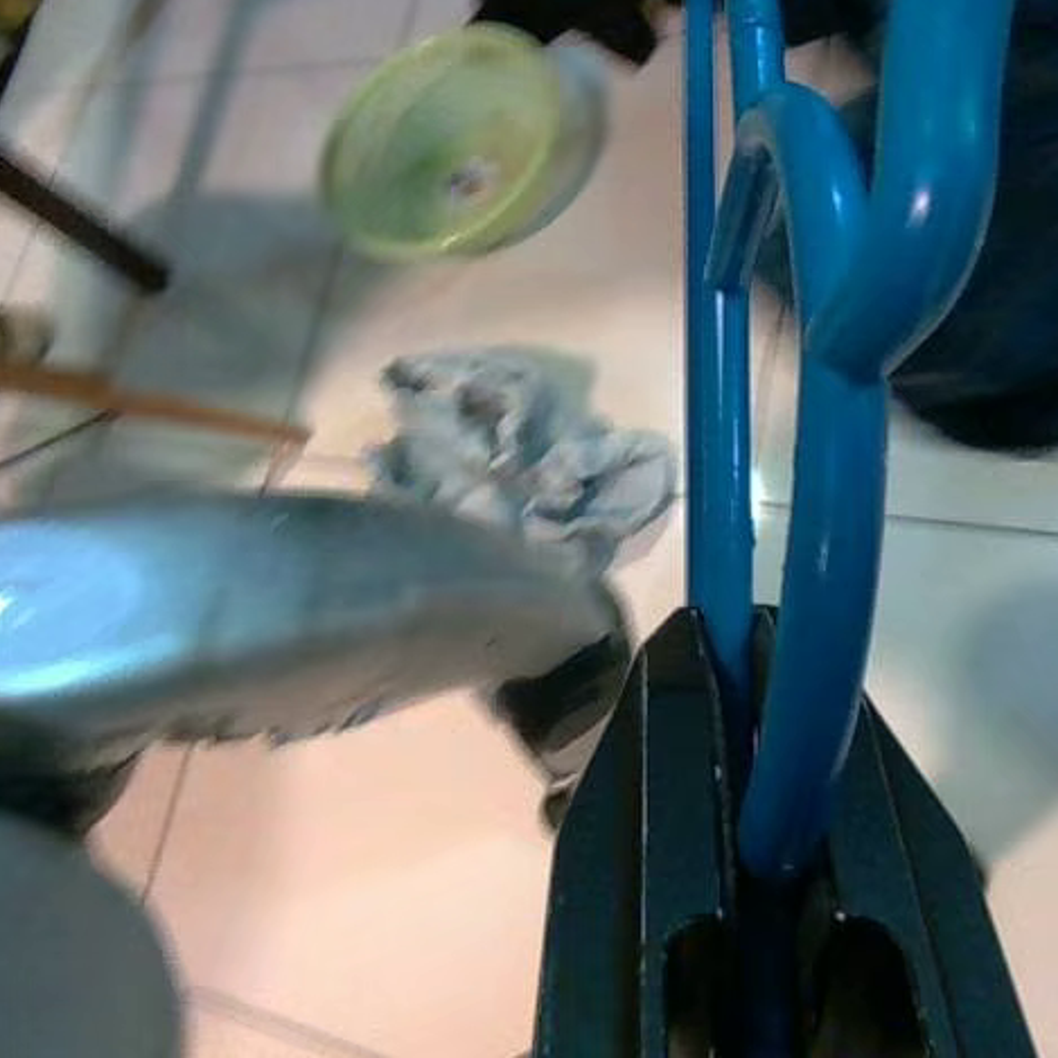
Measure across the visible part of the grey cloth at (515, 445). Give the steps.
Actual span ≈ 30.2 cm
Edge pixels: (393, 402), (669, 501)
Apparent span = √((669 - 393)² + (501 - 402)²) = 293 px
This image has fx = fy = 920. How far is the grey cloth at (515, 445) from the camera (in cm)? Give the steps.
Depth = focal length × actual span / apparent span = 920 × 30.2 / 293 = 94.8 cm
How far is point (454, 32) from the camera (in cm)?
103.0
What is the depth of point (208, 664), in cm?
27.2
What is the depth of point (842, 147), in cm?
6.6
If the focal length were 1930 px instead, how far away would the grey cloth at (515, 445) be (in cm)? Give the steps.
Depth = focal length × actual span / apparent span = 1930 × 30.2 / 293 = 198.9 cm
